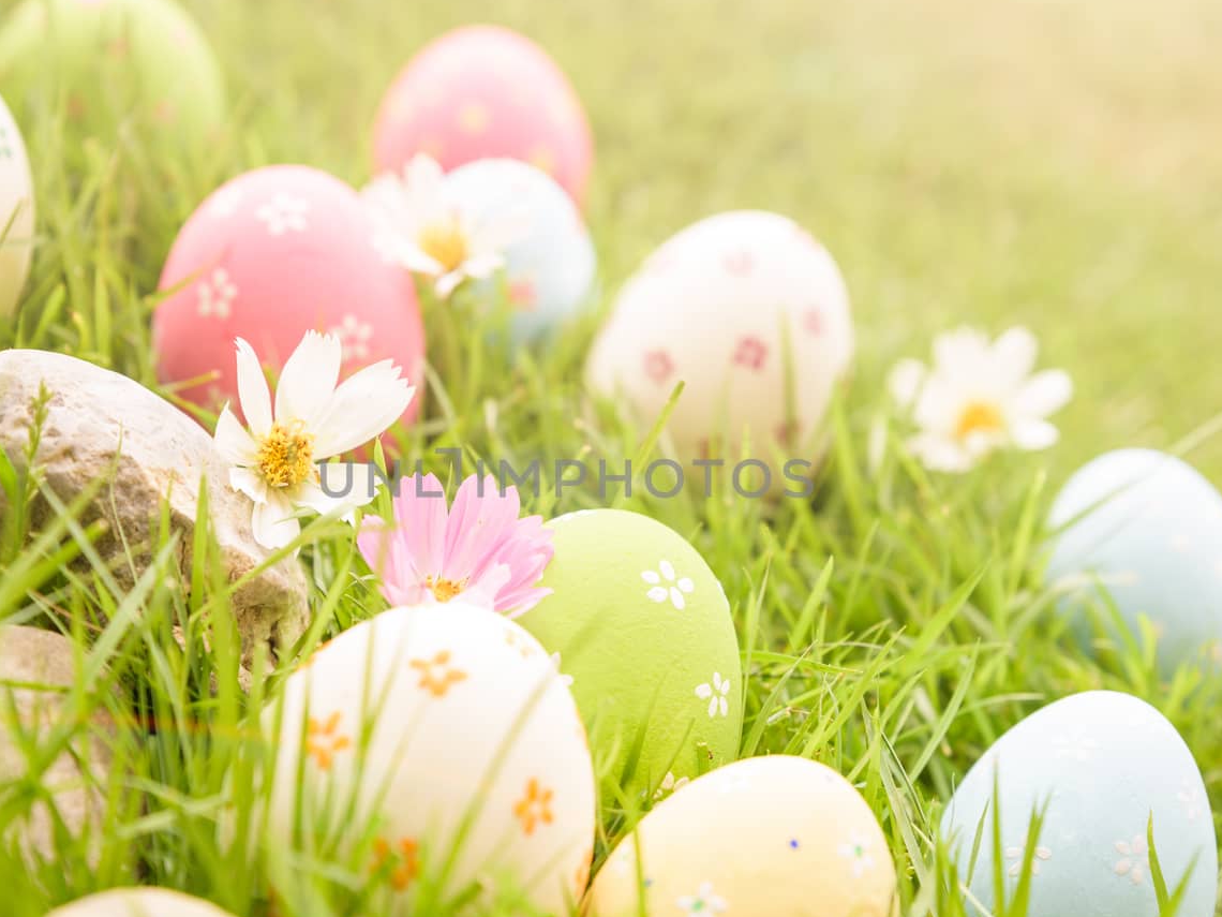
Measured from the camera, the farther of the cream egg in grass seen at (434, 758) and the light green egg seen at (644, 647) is the light green egg.
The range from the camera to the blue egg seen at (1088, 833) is twenty-six centimetres.
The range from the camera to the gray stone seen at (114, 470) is twenty-five centimetres.
